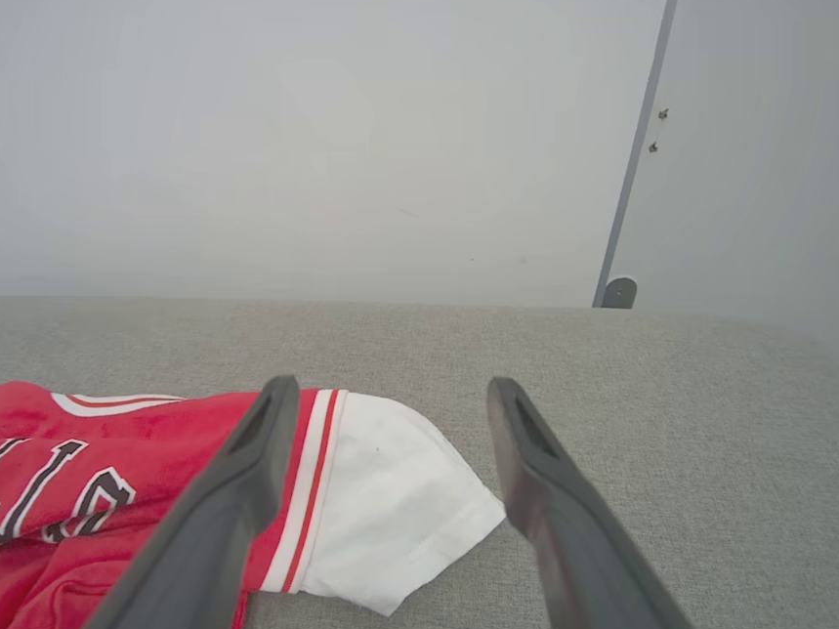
> For someone facing the camera, would it be right to tell them the white sleeve at (411, 510) is on their right compared to the grey strip at (667, 15)?
Yes
> Before grasping, the arm should get the grey strip at (667, 15) into the image centre. Should the camera yaw left or right?
Right
> To make the grey strip at (667, 15) as far from the camera as the white sleeve at (411, 510), which way would the grey strip at (667, 15) need to move, away from the camera or toward the camera?
Toward the camera
> To make 'the white sleeve at (411, 510) is ___ the camera than the grey strip at (667, 15)' true, which would you put in the blank, closer to or farther from?
Closer to
> In top-left-origin pixel coordinates, would checking whether the y of the white sleeve at (411, 510) is below the y of the grey strip at (667, 15) numerically return true?
No
